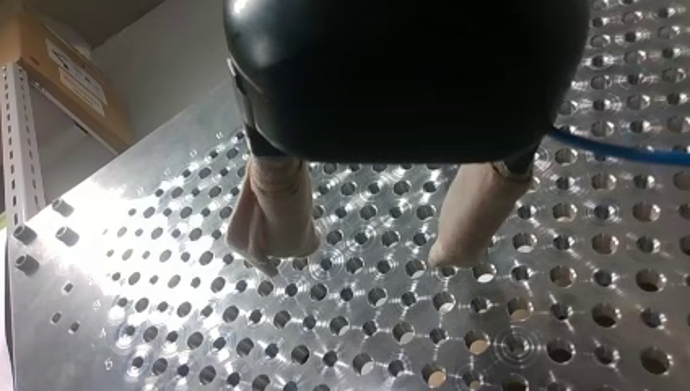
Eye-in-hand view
Q: Compute the depth of the spot at pixel (466, 281) in camera coordinates. A rough figure will do.
A: 8 inches
Q: From the camera, how far is the spot at pixel (61, 39)? A rough figure will do.
A: 65 inches
Q: How far away does the spot at pixel (83, 219) sit from the point where this was shot? A rough figure will do.
A: 12 inches
Q: What is the distance between the camera and the spot at pixel (41, 46)? A rough figure will do.
A: 56 inches
Q: Which is further into the scene, the spot at pixel (645, 342) or the spot at pixel (46, 357)?
A: The spot at pixel (46, 357)
Q: what is distance of the spot at pixel (656, 326) to the camera
A rough figure will do.
A: 6 inches
